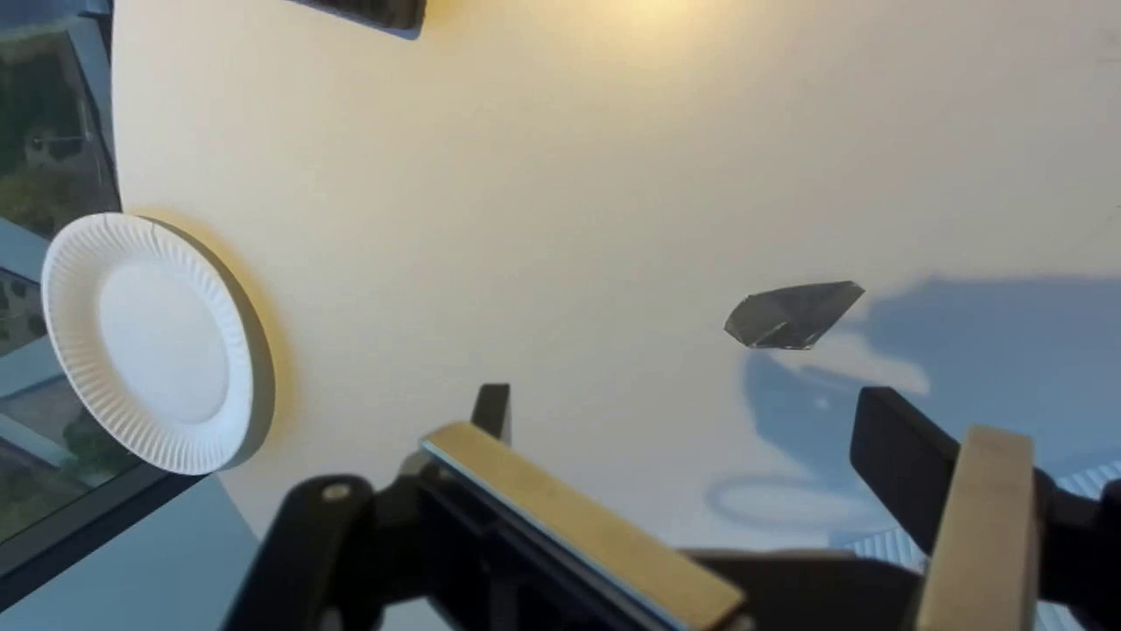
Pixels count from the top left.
From one end to the other, the dark scrap is roughly 2.6 inches.
The camera sees the dark scrap at a depth of 13.9 inches.
Measured across, the dark scrap comes to 1.4 inches.
